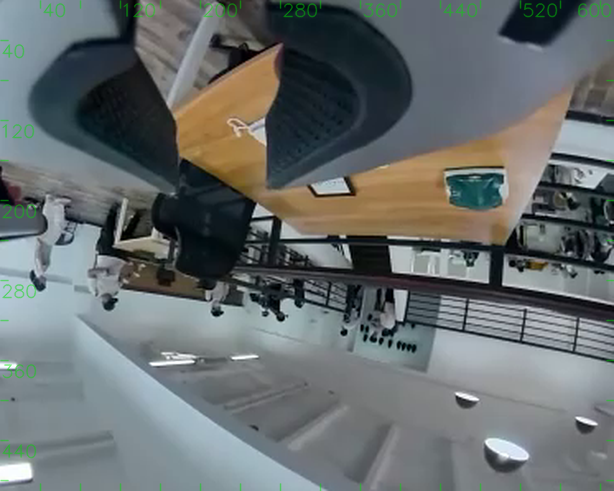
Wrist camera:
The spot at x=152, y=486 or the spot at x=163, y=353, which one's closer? spot at x=152, y=486
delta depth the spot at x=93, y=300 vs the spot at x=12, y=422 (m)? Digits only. 2.69
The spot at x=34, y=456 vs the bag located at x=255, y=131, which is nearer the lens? bag located at x=255, y=131
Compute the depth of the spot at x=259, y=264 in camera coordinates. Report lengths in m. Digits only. 1.72
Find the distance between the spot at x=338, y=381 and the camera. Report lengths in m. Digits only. 6.13
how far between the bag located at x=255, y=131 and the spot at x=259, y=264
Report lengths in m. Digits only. 1.19
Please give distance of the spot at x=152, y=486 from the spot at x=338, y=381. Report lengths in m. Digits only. 5.36
